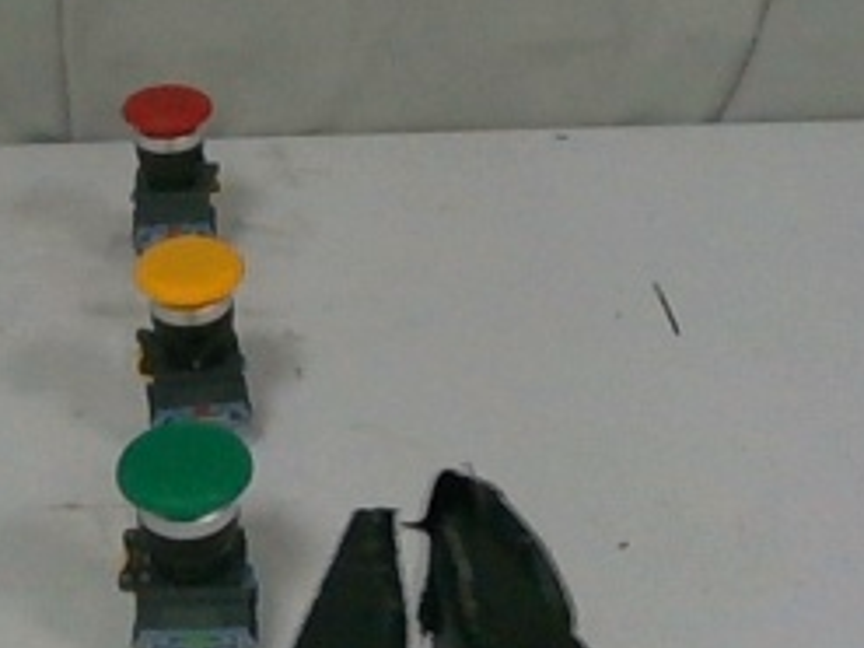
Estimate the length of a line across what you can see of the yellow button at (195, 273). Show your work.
True size ~ 3.6 cm
Opposite edges: (138, 273), (243, 273)
Size in pixels = 243 - 138 = 105 px
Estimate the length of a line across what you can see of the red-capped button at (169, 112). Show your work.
True size ~ 3.6 cm
Opposite edges: (124, 112), (211, 112)
Size in pixels = 211 - 124 = 87 px
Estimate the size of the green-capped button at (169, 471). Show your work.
True size ~ 3.7 cm
Opposite edges: (117, 471), (250, 471)
Size in pixels = 250 - 117 = 133 px
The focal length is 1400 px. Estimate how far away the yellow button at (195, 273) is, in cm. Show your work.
Depth = focal length * true size / size in pixels = 1400 * 3.6 / 105 = 48.0 cm
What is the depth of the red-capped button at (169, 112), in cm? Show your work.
Depth = focal length * true size / size in pixels = 1400 * 3.6 / 87 = 57.9 cm
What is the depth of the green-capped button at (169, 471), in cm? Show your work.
Depth = focal length * true size / size in pixels = 1400 * 3.7 / 133 = 38.9 cm
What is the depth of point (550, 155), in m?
0.691
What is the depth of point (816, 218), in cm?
63.7
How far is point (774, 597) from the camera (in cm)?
44.4
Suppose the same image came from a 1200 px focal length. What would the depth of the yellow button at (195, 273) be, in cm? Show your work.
Depth = focal length * true size / size in pixels = 1200 * 3.6 / 105 = 41.1 cm
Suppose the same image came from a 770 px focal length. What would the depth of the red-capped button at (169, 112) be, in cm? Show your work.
Depth = focal length * true size / size in pixels = 770 * 3.6 / 87 = 31.9 cm
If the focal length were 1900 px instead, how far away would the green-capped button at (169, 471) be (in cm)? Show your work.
Depth = focal length * true size / size in pixels = 1900 * 3.7 / 133 = 52.9 cm
